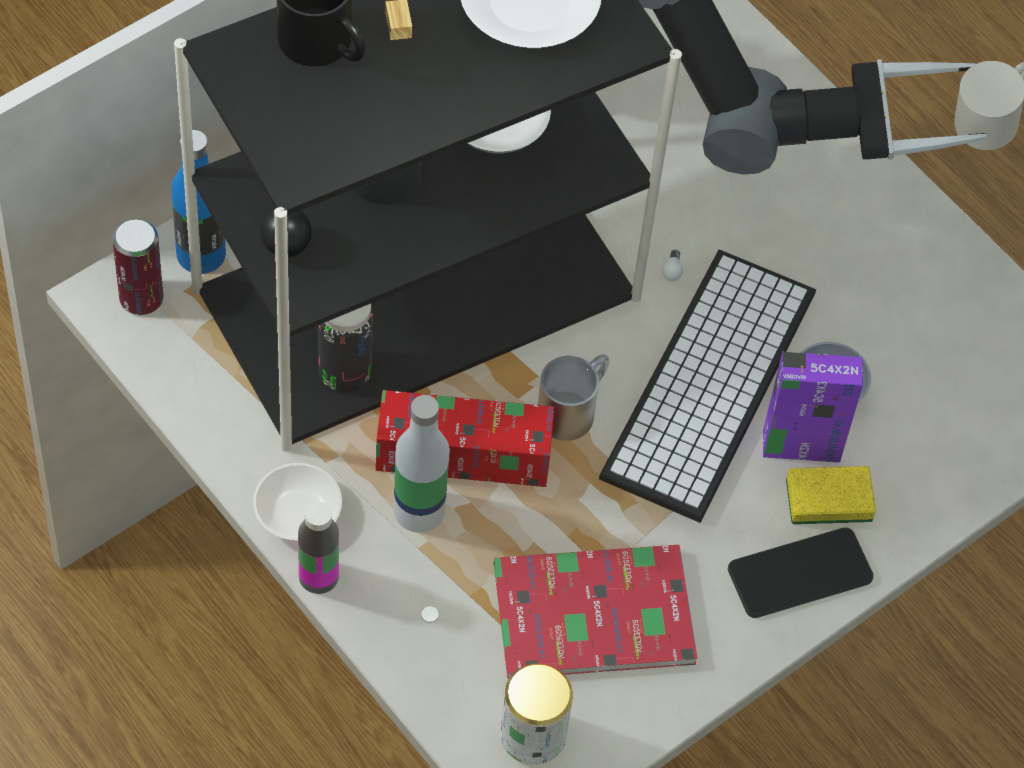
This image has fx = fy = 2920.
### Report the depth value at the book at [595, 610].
~3.31 meters

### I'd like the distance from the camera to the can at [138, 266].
~3.41 meters

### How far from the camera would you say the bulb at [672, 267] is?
~3.55 meters

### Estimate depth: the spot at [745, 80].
~3.47 meters

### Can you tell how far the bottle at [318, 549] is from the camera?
~3.23 meters

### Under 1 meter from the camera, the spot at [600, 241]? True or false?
false

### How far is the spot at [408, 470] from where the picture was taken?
~3.25 meters

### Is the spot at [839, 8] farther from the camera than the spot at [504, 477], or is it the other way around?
the spot at [839, 8]

